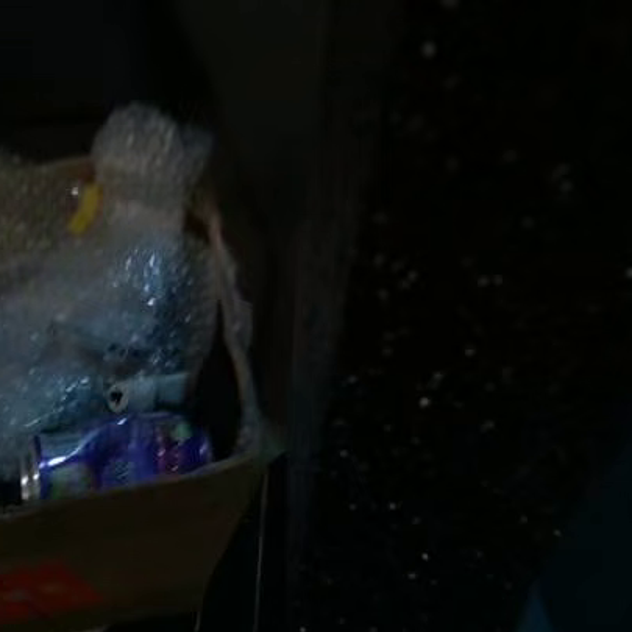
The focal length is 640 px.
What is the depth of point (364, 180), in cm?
4.4
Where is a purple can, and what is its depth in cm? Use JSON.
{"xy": [120, 451], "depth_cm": 34.9}
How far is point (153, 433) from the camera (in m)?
0.362
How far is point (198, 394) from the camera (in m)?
0.415
